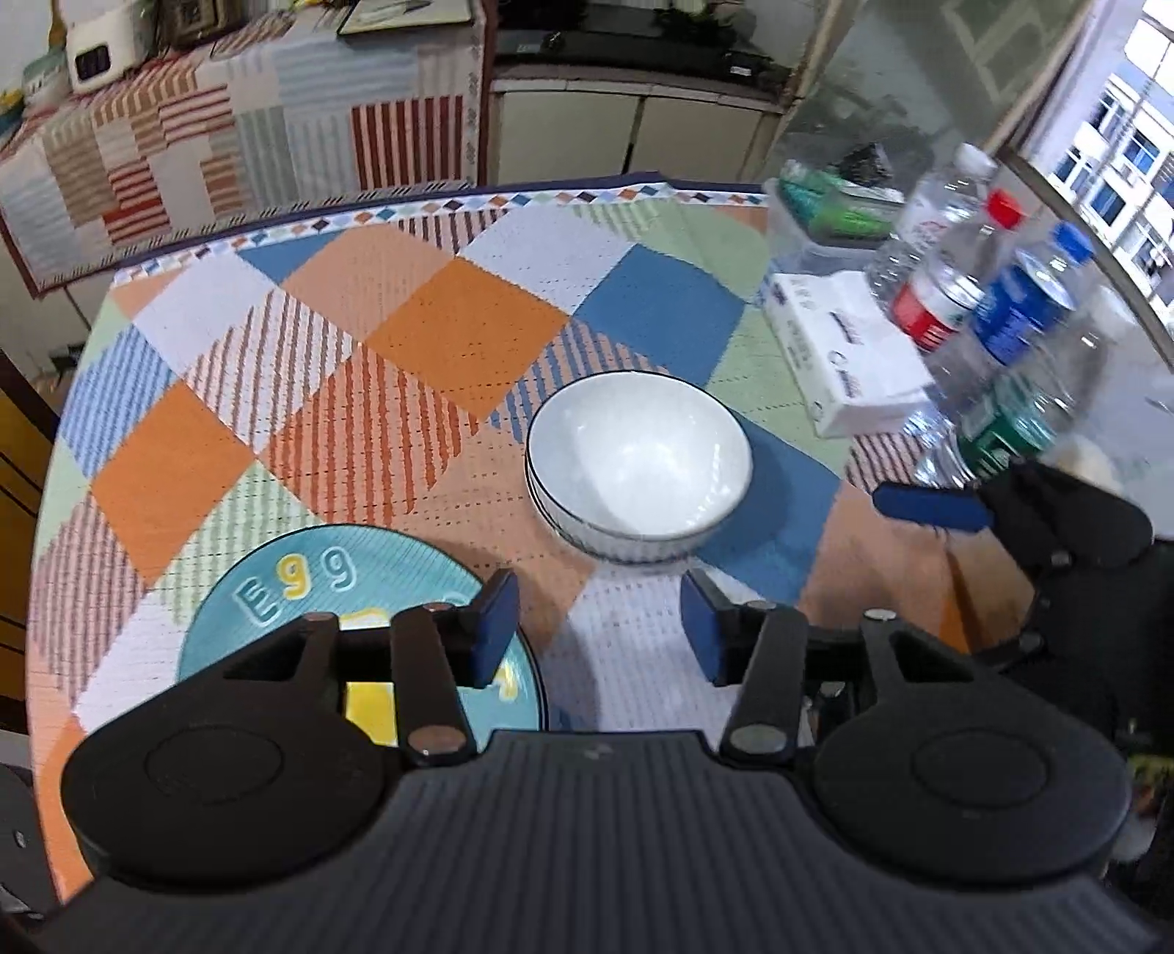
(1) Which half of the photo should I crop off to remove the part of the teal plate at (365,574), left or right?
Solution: left
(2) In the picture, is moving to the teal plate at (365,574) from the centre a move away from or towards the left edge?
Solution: towards
